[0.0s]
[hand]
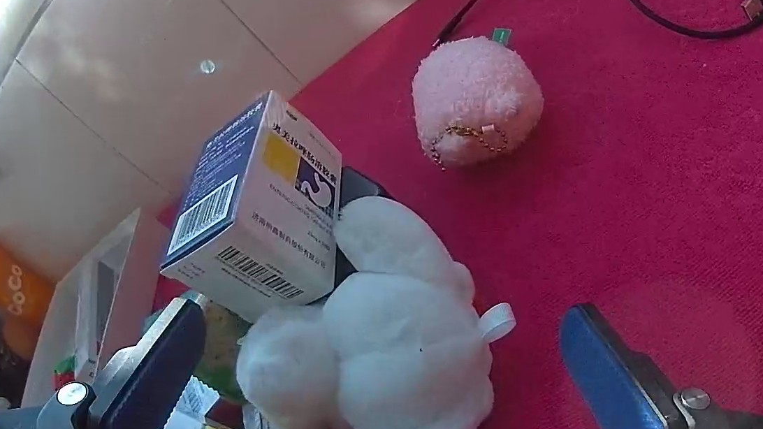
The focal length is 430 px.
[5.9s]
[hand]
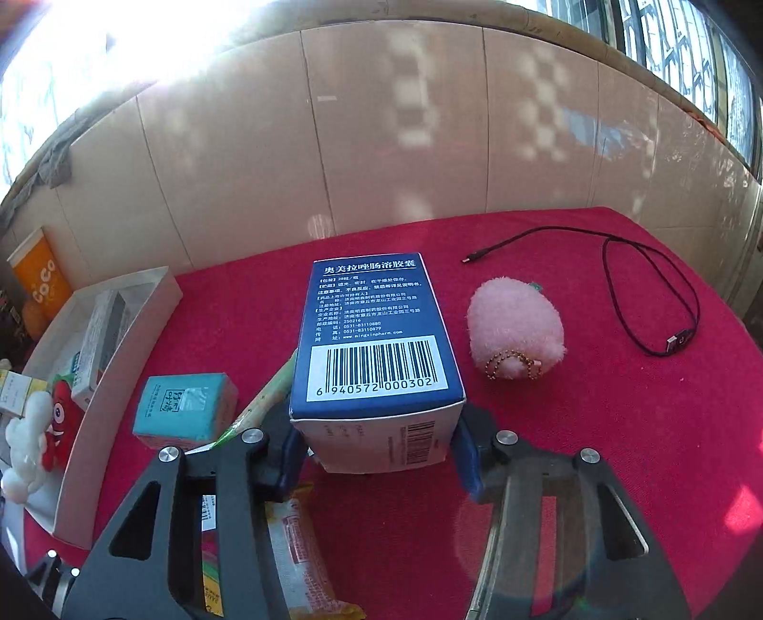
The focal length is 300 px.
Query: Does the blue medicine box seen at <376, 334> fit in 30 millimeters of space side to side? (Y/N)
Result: N
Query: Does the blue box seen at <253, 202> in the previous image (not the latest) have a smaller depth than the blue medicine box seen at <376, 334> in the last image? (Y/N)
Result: N
